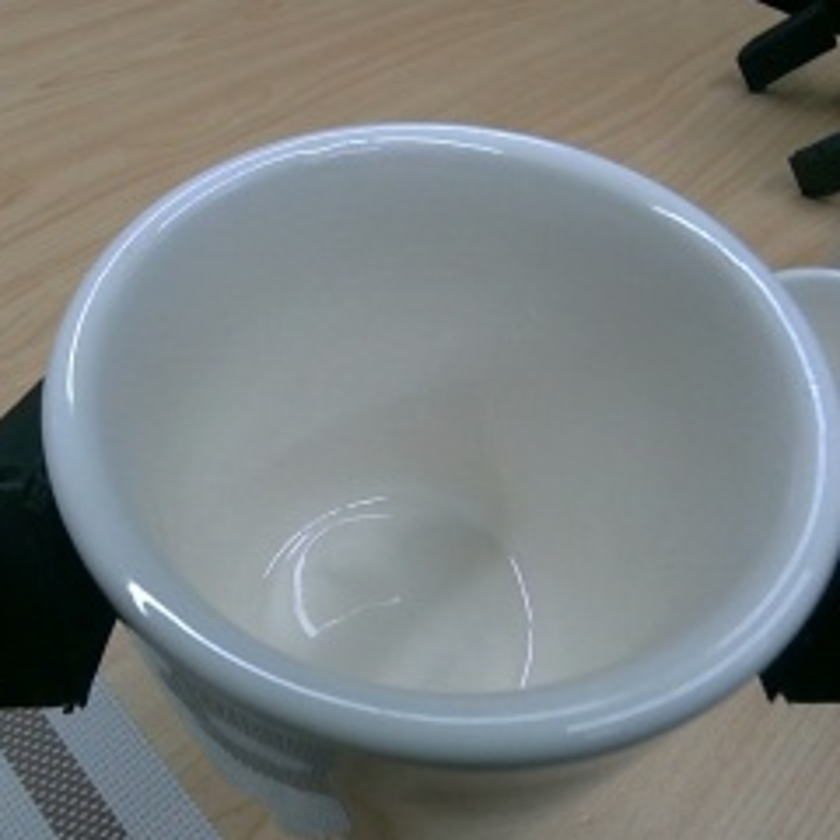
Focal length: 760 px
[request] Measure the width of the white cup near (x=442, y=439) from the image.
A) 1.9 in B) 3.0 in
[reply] B
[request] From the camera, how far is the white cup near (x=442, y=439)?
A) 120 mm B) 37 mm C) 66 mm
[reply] A
